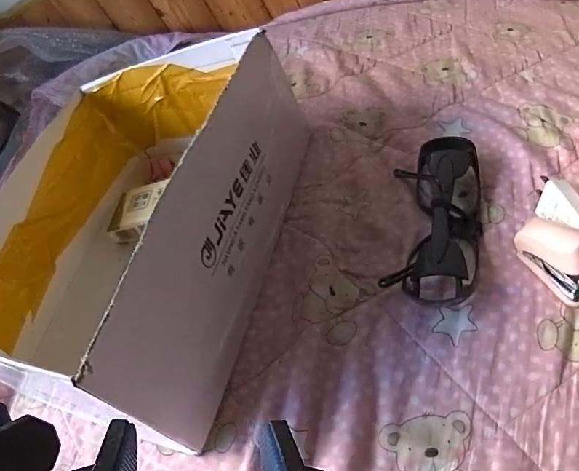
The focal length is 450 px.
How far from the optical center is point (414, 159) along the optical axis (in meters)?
0.36

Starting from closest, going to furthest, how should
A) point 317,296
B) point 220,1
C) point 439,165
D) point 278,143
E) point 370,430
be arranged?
1. point 370,430
2. point 317,296
3. point 439,165
4. point 278,143
5. point 220,1

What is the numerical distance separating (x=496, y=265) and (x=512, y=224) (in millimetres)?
38

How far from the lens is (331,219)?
0.34 m

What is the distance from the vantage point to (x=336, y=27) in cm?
57.0

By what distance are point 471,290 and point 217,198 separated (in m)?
0.16

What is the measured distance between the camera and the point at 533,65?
0.40 m

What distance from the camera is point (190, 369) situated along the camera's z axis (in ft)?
0.81

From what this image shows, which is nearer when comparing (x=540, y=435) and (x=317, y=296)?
(x=540, y=435)

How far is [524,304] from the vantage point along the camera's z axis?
0.831ft

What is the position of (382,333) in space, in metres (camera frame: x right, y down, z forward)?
(0.059, 0.059, 0.274)

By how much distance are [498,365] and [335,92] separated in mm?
330

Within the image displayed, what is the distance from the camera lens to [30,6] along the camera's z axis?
0.68 m

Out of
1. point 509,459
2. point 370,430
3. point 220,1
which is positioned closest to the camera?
point 509,459

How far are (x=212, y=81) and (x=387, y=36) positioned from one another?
249mm

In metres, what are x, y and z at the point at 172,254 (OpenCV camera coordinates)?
(-0.062, 0.010, 0.233)

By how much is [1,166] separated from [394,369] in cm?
75.4

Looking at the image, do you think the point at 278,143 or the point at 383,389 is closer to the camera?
the point at 383,389

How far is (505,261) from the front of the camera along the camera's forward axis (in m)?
0.28

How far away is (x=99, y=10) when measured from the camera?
68.5cm

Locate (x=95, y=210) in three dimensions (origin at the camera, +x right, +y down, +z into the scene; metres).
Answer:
(-0.206, -0.032, 0.453)

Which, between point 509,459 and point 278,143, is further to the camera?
point 278,143

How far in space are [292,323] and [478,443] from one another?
14.5 centimetres
